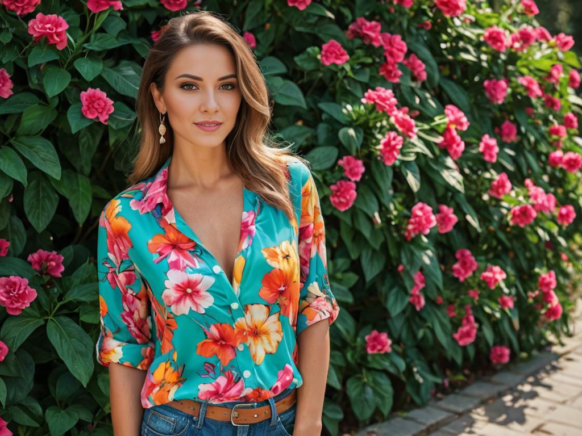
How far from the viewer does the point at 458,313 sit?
368cm

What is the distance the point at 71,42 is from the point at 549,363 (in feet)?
11.0

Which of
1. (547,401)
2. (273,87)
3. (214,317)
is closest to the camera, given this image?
(214,317)

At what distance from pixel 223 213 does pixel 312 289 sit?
0.33 m

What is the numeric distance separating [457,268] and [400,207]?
2.12ft

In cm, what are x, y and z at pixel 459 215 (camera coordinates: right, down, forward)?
(90, -1, 370)

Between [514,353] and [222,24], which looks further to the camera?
[514,353]

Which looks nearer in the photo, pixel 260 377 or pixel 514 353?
pixel 260 377

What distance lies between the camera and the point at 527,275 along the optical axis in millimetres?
4266

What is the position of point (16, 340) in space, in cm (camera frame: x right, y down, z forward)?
(-89, 40, 225)

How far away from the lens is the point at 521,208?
3754 mm

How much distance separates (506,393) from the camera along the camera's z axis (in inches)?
152

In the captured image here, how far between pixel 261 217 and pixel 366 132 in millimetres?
1384

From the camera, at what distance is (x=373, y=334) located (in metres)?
3.27

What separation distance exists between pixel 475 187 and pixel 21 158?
241cm

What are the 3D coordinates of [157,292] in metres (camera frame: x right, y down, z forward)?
(-0.34, 0.19, 1.78)

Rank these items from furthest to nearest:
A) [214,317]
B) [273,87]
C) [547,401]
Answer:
[547,401], [273,87], [214,317]

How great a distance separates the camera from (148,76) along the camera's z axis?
1974 millimetres

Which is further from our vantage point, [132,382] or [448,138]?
[448,138]

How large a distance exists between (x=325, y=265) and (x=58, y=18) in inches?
49.1

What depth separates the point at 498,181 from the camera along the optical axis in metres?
3.73

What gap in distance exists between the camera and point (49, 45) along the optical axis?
239cm

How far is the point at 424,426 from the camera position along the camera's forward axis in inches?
134
